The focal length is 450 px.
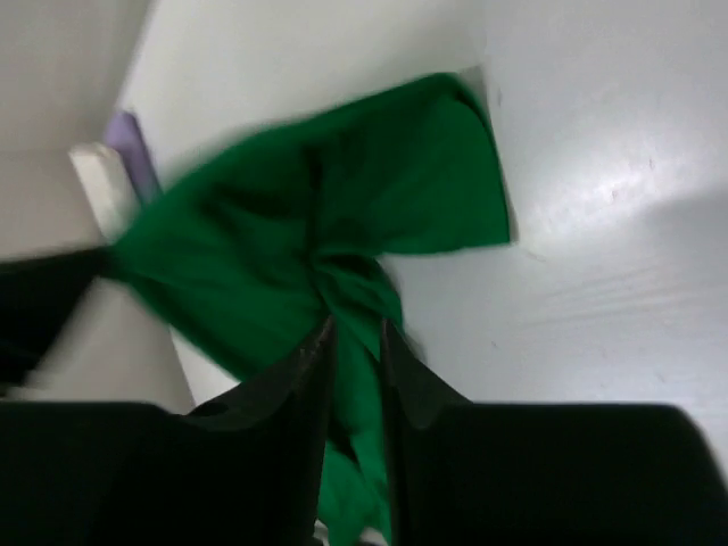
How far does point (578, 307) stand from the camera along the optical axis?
0.260m

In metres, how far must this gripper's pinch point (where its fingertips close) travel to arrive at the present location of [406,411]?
0.075

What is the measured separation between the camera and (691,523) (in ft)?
0.094

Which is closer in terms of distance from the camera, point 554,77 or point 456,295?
point 554,77

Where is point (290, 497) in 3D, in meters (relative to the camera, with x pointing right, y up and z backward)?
(-0.013, -0.035, -0.067)

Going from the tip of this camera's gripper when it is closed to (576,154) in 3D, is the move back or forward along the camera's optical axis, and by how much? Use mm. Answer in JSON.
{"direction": "forward", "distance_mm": 91}

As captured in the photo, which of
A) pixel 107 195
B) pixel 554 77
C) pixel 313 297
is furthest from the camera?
pixel 107 195

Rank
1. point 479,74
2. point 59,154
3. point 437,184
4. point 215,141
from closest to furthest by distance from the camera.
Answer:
point 479,74 → point 437,184 → point 215,141 → point 59,154

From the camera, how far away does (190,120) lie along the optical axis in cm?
55.7

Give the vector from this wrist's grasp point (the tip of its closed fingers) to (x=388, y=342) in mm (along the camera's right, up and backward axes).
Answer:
(10, -1, 28)

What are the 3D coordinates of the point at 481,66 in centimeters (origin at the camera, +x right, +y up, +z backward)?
(6.5, 12.2, -26.7)

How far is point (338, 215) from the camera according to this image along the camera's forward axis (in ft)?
1.201

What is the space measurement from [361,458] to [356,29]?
14.71 inches

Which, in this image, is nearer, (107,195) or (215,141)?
(215,141)

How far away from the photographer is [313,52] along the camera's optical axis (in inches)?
14.51

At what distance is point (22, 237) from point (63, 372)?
248mm

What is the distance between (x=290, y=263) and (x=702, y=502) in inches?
14.26

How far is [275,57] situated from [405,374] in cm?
39.0

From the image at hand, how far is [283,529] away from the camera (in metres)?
0.072

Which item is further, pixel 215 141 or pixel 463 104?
pixel 215 141

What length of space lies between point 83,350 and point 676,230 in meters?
0.883

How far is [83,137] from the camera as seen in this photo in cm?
83.4

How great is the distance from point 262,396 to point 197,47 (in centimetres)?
53.6

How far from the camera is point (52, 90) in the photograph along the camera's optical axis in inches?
26.91

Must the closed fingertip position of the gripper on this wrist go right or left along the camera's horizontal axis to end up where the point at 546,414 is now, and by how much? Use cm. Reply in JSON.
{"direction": "right", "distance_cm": 1.9}

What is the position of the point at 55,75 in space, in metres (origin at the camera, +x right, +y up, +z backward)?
(-0.474, 0.288, -0.655)

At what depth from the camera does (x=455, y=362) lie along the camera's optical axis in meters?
0.338
